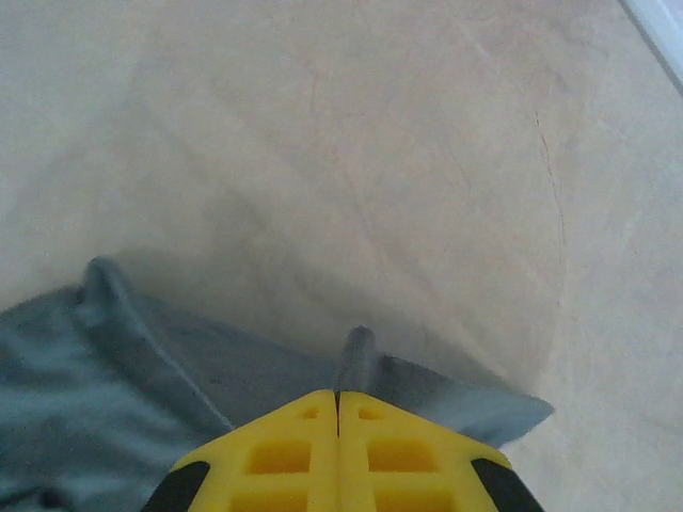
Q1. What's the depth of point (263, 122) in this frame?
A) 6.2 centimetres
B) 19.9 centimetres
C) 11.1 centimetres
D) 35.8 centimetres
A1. B)

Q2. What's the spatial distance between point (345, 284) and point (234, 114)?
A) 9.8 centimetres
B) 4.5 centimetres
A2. A)

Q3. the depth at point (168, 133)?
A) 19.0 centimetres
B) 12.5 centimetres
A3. A)

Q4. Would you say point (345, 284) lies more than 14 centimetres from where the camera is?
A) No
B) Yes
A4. B)

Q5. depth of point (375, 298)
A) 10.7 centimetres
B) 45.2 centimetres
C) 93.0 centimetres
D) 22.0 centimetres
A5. D)

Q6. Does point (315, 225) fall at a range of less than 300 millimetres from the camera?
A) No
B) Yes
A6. B)

